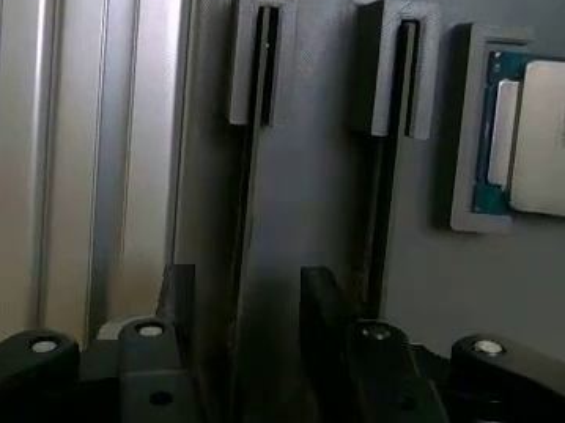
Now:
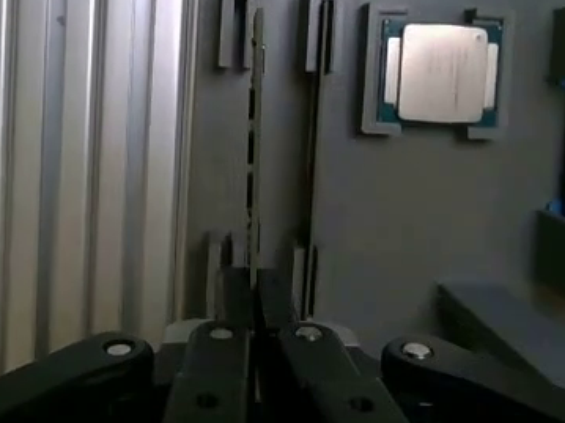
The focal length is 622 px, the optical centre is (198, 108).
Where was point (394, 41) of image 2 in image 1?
[508, 87]
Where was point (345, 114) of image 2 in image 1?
[422, 193]
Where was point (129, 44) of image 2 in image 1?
[95, 73]
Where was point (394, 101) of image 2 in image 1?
[503, 181]
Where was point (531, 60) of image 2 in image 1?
out of view
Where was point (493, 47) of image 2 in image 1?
out of view
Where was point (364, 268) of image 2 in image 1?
out of view
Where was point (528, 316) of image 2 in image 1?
out of view
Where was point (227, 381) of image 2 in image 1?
on the gripper
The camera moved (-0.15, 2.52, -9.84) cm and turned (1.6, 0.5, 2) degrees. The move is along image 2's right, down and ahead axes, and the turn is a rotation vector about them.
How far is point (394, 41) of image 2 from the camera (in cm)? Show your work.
Match in image 1: (508, 87)
Lens distortion: small
Without the rotation = (508, 87) rotated by (-1.6, -0.5, -2) degrees = (500, 94)
Parallax in x = 500 - 394 = 106 px
Pixels from centre = 500 - 198 = 302 px
Depth = (focal length * move right - pixels from centre * move ahead) / parallax = (622 * (-0.15) - 302 * (-9.84)) / 106 = (-93.3 - (-2971.68)) / 106 = 2878.38 / 106 = 27.2 cm
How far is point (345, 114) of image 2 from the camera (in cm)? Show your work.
Match in image 1: (422, 193)
Lens distortion: small
Without the rotation = (422, 193) rotated by (-1.6, -0.5, -2) degrees = (420, 203)
Parallax in y = 203 - 114 = 89 px
Pixels from centre = 203 - 108 = 95 px
Depth = (focal length * move down - pixels from centre * move ahead) / parallax = (622 * 2.52 - 95 * (-9.84)) / 89 = (1567.44 - (-934.8)) / 89 = 2502.24 / 89 = 28.1 cm
